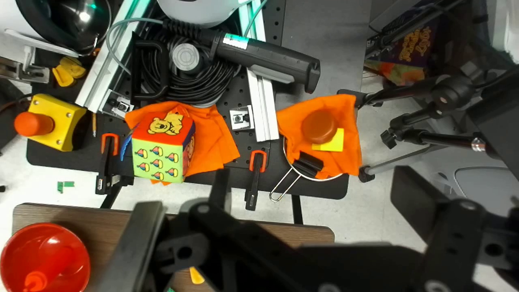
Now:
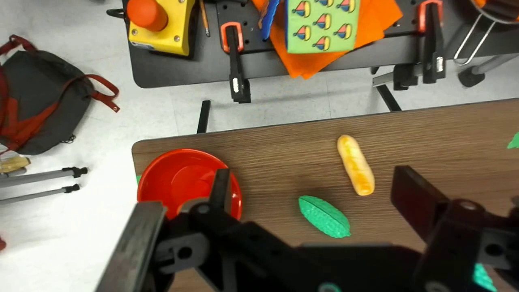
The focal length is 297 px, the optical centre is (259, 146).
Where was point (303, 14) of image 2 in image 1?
[142, 156]
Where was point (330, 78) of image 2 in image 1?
hidden
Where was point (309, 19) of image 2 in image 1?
[147, 159]
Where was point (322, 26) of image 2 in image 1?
[157, 166]
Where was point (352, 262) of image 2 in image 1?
on the gripper
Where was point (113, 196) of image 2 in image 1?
hidden
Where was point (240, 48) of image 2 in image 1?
[114, 153]
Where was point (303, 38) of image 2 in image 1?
[144, 169]
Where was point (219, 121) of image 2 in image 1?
hidden
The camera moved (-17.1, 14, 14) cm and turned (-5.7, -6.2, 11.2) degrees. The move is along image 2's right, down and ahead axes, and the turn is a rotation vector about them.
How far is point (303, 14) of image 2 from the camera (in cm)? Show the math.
In image 1: (142, 156)
Lens distortion: small
Corrected for the turn = (142, 156) rotated by (5.7, 6.2, -11.2) degrees = (179, 145)
Parallax in y = 145 - 14 = 131 px
Pixels from centre = 145 - 146 = -1 px
Depth = (focal length * move down - pixels from centre * move ahead) / parallax = (297 * 14 - (-1) * 14) / 131 = (4158 - (-14)) / 131 = 4172 / 131 = 31.8 cm
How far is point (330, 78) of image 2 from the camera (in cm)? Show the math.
In image 1: hidden, so can't triangulate
Depth: about 109.7 cm
